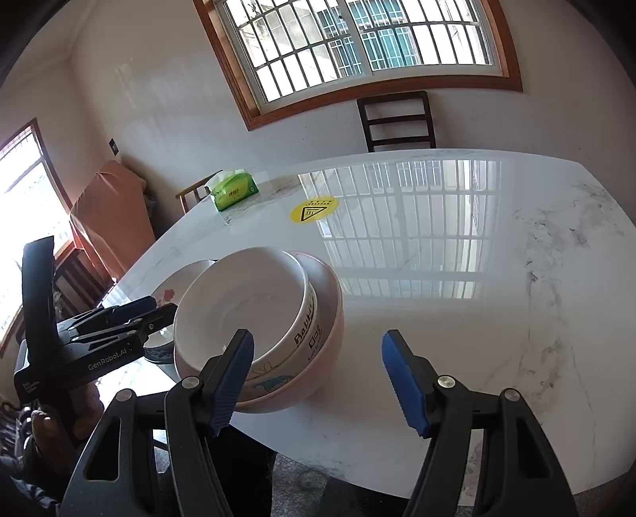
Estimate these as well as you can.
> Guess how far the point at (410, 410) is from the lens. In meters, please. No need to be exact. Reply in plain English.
The z-distance from the camera to the point at (410, 410) is 0.07 meters.
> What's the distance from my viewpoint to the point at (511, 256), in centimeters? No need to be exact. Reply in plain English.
The point at (511, 256) is at a depth of 22 centimeters.
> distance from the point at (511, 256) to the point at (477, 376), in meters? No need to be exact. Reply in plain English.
The segment joining the point at (511, 256) and the point at (477, 376) has a length of 0.16 meters.
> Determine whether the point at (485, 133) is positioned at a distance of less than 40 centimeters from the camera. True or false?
False
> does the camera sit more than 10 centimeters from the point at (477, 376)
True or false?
True
